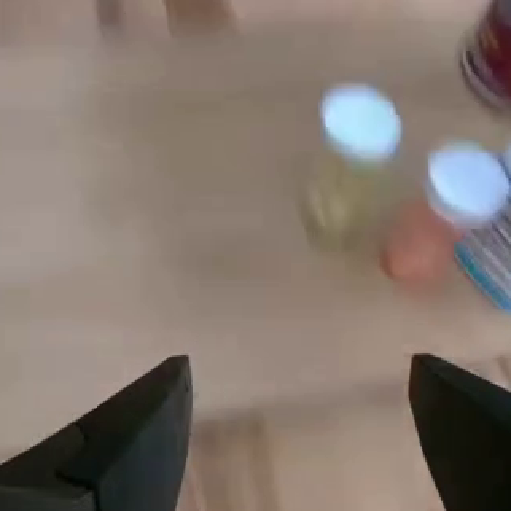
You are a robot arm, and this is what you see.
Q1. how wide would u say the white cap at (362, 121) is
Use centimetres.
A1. 2.6 centimetres

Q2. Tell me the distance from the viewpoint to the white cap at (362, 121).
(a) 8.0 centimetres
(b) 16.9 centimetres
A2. (b)

